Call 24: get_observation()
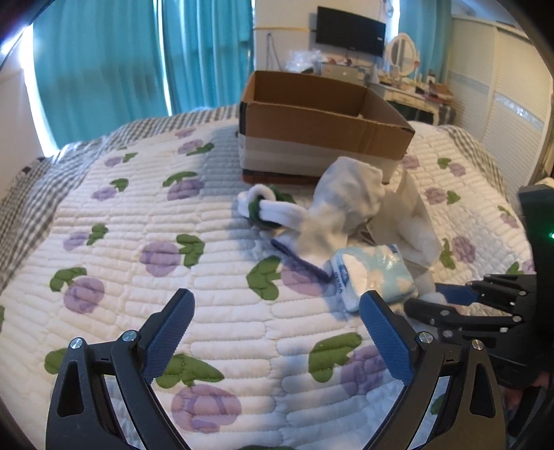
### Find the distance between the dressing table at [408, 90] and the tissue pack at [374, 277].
Around 2254 millimeters

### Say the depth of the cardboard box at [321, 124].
Around 204 millimeters

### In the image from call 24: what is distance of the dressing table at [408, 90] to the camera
Around 1425 millimeters

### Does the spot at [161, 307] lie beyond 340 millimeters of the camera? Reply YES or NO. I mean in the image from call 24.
NO

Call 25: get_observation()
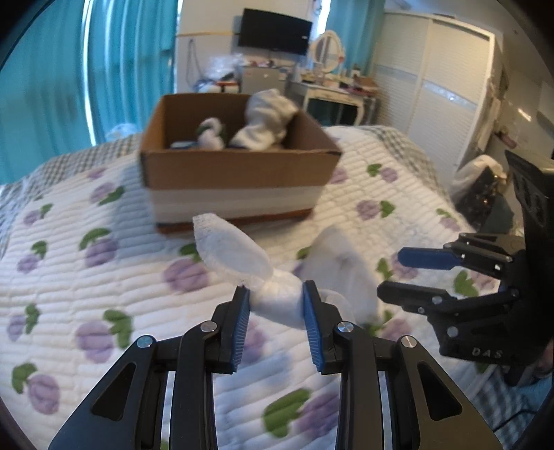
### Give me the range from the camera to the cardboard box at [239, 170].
Around 192 millimeters

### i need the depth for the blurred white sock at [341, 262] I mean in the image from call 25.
Around 183 millimeters

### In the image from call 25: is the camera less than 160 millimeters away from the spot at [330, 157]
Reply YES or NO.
NO

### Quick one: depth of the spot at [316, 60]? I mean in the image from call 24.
Around 1352 millimeters

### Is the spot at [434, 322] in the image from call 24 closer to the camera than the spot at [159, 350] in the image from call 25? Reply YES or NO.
NO

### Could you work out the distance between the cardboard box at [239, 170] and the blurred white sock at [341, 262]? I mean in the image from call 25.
Around 126 millimeters

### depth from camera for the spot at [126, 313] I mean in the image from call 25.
Around 157 millimeters

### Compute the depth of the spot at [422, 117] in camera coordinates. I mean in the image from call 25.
Around 1607 millimeters

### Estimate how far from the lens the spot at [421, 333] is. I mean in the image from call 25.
Around 183 millimeters

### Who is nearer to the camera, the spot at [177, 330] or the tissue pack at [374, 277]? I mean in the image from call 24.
The spot at [177, 330]

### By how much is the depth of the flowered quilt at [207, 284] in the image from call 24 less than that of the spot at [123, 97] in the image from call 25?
1123 millimeters

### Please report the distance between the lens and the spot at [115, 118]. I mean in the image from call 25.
Around 1392 millimeters

